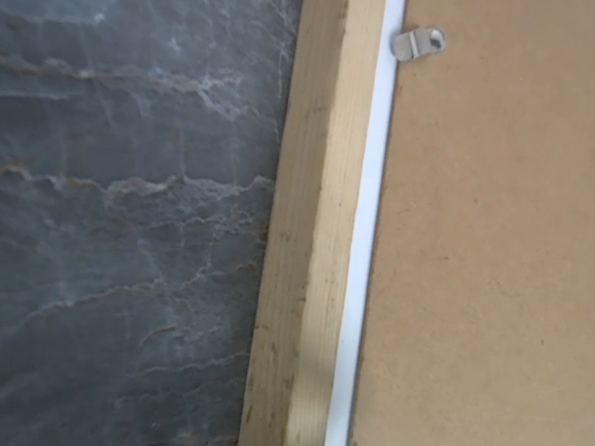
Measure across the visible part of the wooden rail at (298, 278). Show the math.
Real span ≈ 2.3 cm
Edge pixels: (263, 273), (346, 285)
Apparent span = √((346 − 263)² + (285 − 273)²) = 84 px
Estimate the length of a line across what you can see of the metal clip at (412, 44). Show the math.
Real span ≈ 1.7 cm
Edge pixels: (391, 50), (444, 37)
Apparent span = √((444 − 391)² + (50 − 37)²) = 55 px
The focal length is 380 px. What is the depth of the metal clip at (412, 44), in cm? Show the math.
Depth = focal length × real span ÷ apparent span = 380 × 1.7 ÷ 55 = 11.7 cm
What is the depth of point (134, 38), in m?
0.08
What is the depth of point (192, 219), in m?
0.09
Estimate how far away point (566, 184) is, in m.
0.16
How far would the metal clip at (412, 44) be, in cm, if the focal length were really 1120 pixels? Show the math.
Depth = focal length × real span ÷ apparent span = 1120 × 1.7 ÷ 55 = 34.6 cm
